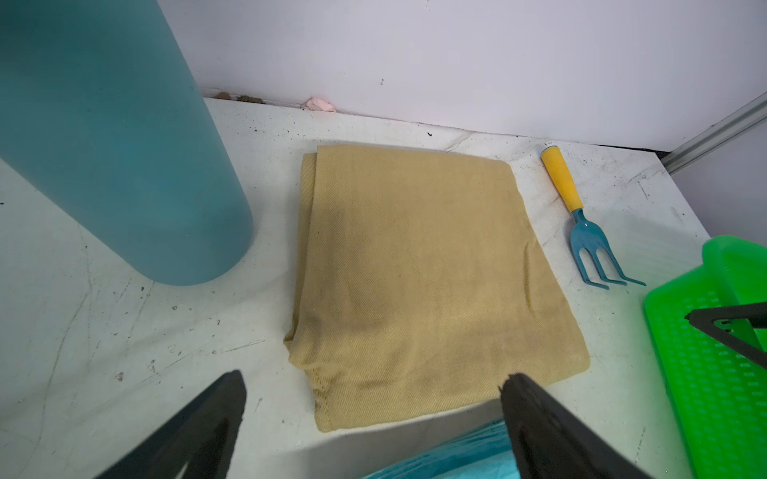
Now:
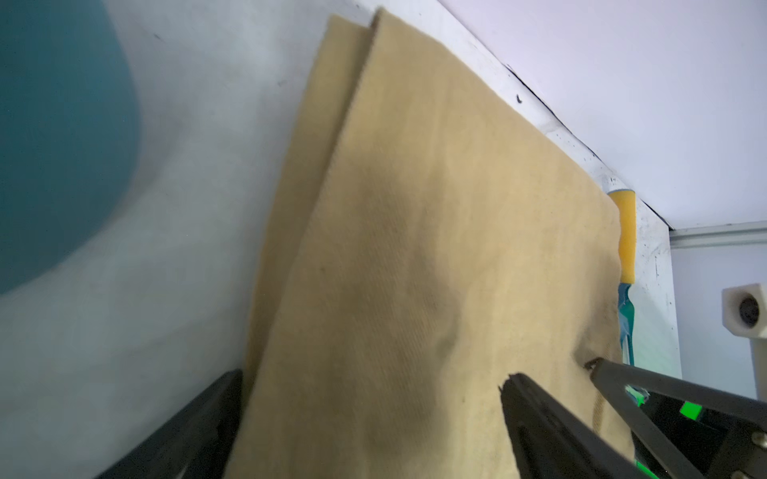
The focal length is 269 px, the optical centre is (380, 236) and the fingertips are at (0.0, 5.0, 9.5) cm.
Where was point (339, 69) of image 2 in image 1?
[311, 171]
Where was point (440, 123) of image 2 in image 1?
[356, 172]
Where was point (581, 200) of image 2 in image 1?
[468, 171]
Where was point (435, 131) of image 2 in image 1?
[354, 176]
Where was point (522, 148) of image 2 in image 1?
[406, 162]
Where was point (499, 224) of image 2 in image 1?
[405, 201]
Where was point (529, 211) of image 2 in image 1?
[426, 189]
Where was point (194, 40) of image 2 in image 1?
[265, 183]
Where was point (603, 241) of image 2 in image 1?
[501, 186]
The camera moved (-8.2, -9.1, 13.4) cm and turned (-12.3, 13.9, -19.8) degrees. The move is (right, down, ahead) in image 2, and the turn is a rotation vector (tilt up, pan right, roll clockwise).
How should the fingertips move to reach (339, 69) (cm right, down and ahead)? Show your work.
Same point in image 1: (311, 171)
Lens distortion: small
With the camera's turn undone = (311, 171) rotated by (12.3, -13.9, 19.8) degrees = (270, 60)
Disparity in x = 270 - 339 = -69 px
Pixels from centre = 270 - 380 = -110 px
Depth = (focal length * move right - pixels from centre * move ahead) / disparity = (269 * (-8.2) - (-110) * 13.4) / (-69) = (-2205.8 - (-1474)) / (-69) = -731.8 / (-69) = 10.6 cm
Right of the camera ~ -1.6 cm
Down from the camera ~ -6.1 cm
Offset = (right, down, depth) - fingertips = (-1.6, -6.1, 10.6) - (0.0, 5.0, 9.5) = (-1.6, -11.1, 1.1) cm
Is that point where the fingertips would close? no
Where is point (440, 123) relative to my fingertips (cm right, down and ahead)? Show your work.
Same point in image 1: (356, 172)
Lens distortion: small
With the camera's turn undone = (356, 172) rotated by (12.3, -13.9, 19.8) degrees = (321, 86)
Disparity in x = 321 - 440 = -119 px
Pixels from centre = 321 - 380 = -59 px
Depth = (focal length * move right - pixels from centre * move ahead) / disparity = (269 * (-8.2) - (-59) * 13.4) / (-119) = (-2205.8 - (-790.6)) / (-119) = -1415.2 / (-119) = 11.9 cm
Right of the camera ~ 2.7 cm
Down from the camera ~ -4.7 cm
Offset = (right, down, depth) - fingertips = (2.7, -4.7, 11.9) - (0.0, 5.0, 9.5) = (2.7, -9.7, 2.4) cm
Is that point where the fingertips would close? no
